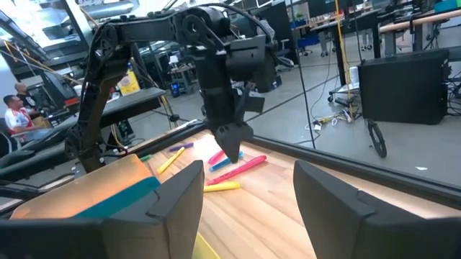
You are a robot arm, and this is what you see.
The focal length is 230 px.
How long is a straight line from the fingertips to the blue marker? Give it in cm. No need to be exact.
Answer:
43 cm.
